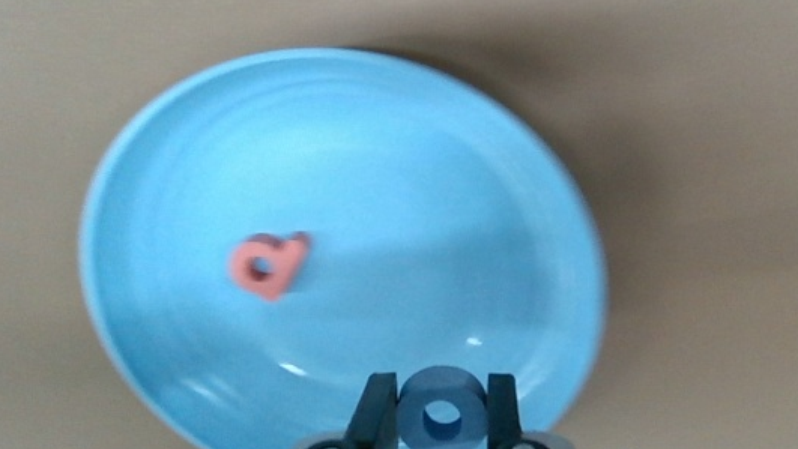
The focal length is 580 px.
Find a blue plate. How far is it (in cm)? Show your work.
Location: (453, 256)
Edges: (85, 289), (587, 213)
Span in the image = sqrt((587 - 85)^2 + (289 - 213)^2) = 508 px
True span: about 19.1 cm
Distance from the camera = focal length * true span / span in the image = 580 * 19.1 / 508 = 21.8 cm
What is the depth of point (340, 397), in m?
0.257
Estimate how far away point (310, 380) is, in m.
0.255
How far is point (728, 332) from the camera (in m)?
0.254
